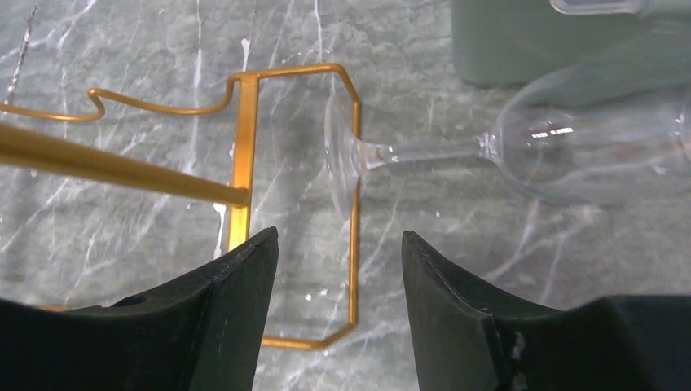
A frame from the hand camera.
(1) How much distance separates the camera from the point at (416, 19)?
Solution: Around 9.6 inches.
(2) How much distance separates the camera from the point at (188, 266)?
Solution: Around 9.8 inches.
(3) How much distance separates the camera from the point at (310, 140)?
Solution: Around 9.6 inches.
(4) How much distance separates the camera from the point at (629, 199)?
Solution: Around 7.8 inches.
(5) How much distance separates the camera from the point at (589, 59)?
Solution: Around 6.4 inches.
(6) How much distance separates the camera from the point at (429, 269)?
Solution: Around 3.9 inches.
